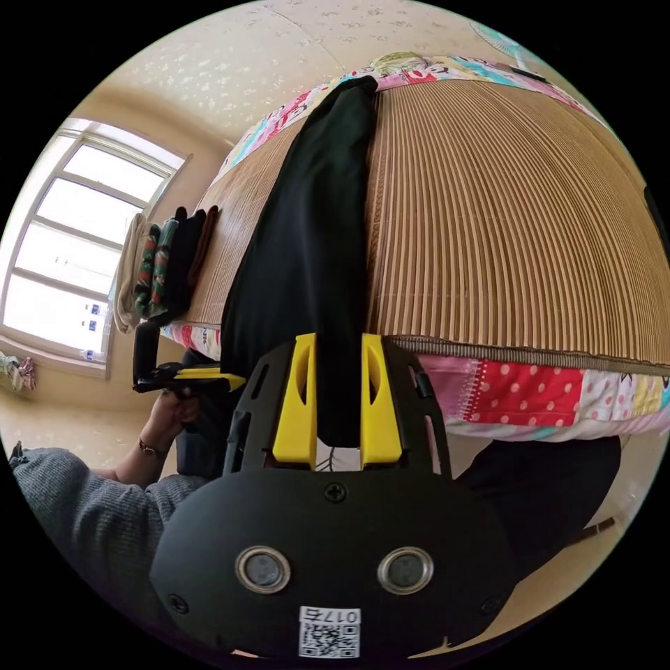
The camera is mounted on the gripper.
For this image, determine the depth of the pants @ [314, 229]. The depth is 7.9 inches.
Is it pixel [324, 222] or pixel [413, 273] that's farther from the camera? It's pixel [324, 222].
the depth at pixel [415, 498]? Roughly 1.6 inches.
